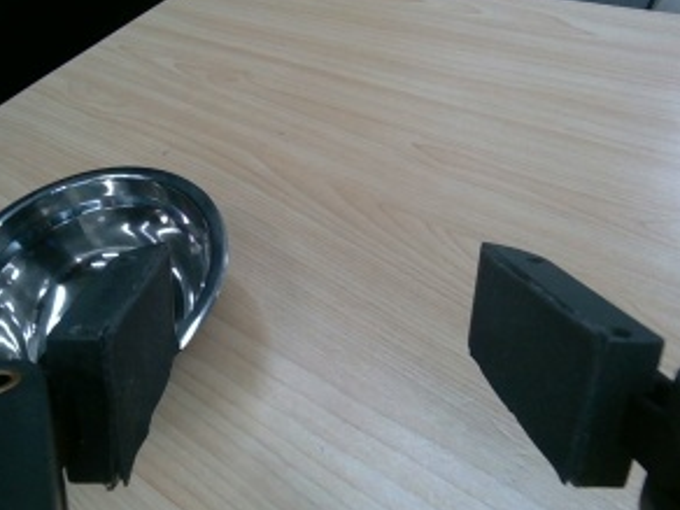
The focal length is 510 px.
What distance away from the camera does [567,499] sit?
0.190 meters

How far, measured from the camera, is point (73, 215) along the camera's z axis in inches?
9.85

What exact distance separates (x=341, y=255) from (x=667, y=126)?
0.678ft

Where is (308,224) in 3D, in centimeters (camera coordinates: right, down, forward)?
(-1.8, -1.7, 28.1)

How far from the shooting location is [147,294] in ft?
0.267

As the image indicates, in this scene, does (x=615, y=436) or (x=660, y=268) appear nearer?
(x=615, y=436)

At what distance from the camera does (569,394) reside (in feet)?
0.255

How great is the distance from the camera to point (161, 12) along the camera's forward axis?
0.473 meters

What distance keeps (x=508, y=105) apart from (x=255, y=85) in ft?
0.586

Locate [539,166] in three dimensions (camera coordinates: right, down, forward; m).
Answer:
(0.111, -0.050, 0.299)

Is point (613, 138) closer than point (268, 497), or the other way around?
point (268, 497)

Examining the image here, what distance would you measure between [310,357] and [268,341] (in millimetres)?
22

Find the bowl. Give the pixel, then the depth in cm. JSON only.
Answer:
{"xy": [36, 273], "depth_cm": 23.9}

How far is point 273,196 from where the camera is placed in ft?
0.973

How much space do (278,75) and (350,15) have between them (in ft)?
0.342

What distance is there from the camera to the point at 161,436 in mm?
207

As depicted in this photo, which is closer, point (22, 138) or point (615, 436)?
point (615, 436)

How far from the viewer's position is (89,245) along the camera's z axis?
25.3cm
